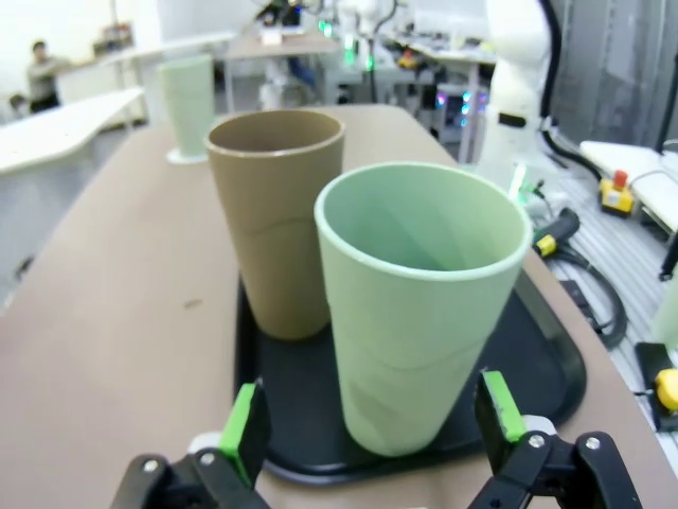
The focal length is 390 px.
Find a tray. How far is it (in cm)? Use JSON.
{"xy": [311, 450], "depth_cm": 22.5}
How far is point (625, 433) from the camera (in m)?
0.21
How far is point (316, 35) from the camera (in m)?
2.28
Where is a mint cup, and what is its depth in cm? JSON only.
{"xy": [425, 243], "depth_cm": 19.7}
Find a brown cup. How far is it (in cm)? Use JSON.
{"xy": [273, 159], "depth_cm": 19.3}
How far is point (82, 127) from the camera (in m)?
0.85
